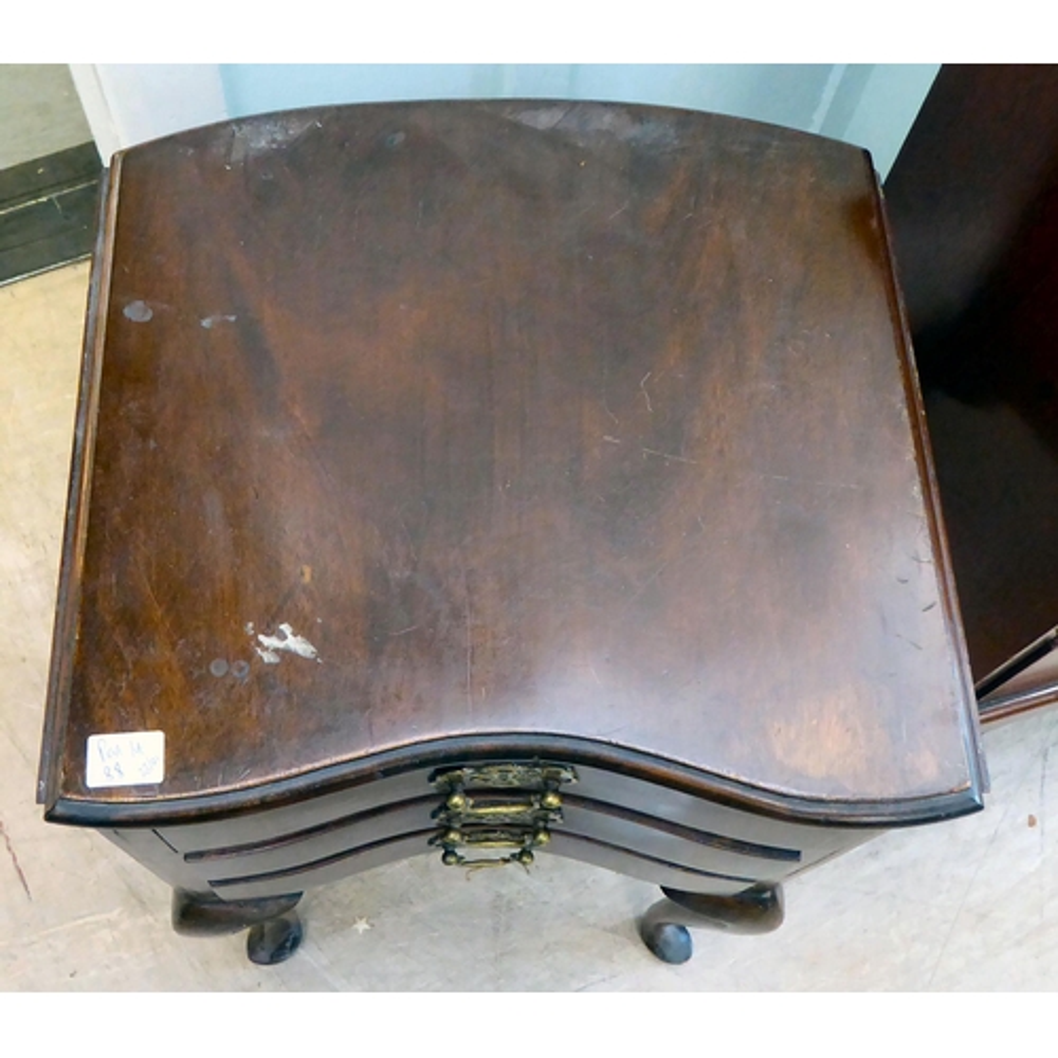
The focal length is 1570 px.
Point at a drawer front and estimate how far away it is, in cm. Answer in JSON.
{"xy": [502, 822], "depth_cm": 86.4}
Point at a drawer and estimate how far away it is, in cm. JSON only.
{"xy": [578, 794], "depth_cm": 82.4}
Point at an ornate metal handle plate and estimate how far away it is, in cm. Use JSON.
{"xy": [498, 811], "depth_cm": 82.0}
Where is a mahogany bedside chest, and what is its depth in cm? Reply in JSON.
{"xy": [498, 515], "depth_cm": 79.6}
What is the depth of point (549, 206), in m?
0.870
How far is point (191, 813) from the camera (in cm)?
73.9
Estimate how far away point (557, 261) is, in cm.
85.9
